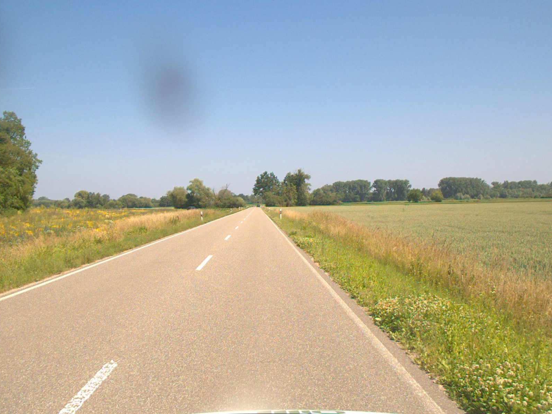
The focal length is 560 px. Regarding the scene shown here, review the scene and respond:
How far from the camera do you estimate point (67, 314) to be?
7918 mm

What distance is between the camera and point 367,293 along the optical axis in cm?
966

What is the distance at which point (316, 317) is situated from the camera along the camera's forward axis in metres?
7.76

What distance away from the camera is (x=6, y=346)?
6.03 meters

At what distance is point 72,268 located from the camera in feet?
45.5

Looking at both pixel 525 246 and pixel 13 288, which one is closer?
pixel 13 288

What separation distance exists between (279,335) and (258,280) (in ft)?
16.1

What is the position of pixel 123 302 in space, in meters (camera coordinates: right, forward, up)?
(-2.42, 8.85, -1.45)

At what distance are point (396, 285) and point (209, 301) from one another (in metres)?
3.02

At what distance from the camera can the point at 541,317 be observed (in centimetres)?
630

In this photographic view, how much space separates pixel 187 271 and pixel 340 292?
14.6 ft

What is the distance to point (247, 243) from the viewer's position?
23015 millimetres

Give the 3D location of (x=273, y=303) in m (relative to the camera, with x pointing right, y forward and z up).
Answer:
(-0.05, 8.79, -1.46)

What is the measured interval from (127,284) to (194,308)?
2.94m

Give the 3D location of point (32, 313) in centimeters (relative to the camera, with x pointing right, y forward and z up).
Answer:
(-347, 792, -145)

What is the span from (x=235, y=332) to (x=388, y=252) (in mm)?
9496

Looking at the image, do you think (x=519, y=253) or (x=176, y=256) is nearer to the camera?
(x=176, y=256)

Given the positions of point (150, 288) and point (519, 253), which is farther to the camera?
point (519, 253)

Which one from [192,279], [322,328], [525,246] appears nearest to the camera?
[322,328]

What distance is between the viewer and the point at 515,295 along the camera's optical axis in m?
8.13

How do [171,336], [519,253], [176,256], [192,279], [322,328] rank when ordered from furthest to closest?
1. [519,253]
2. [176,256]
3. [192,279]
4. [322,328]
5. [171,336]

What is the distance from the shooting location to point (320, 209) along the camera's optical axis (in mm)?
35501

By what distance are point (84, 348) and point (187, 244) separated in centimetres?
1608
